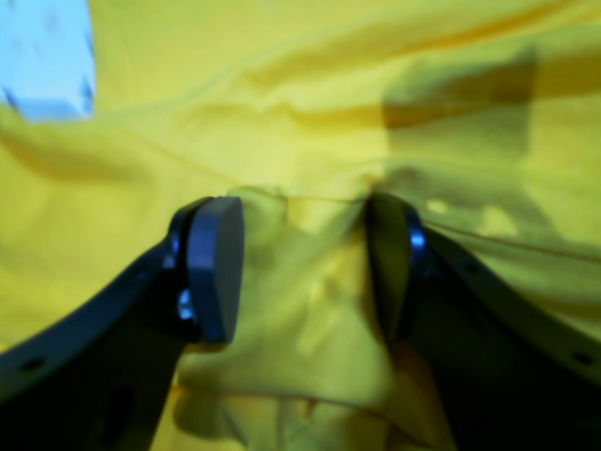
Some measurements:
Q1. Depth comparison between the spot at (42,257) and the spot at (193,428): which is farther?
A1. The spot at (42,257).

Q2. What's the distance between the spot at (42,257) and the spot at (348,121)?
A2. 14.3 centimetres.

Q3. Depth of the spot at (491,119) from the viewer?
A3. 12.4 centimetres.

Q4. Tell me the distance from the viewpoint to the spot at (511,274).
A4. 11.2 centimetres.

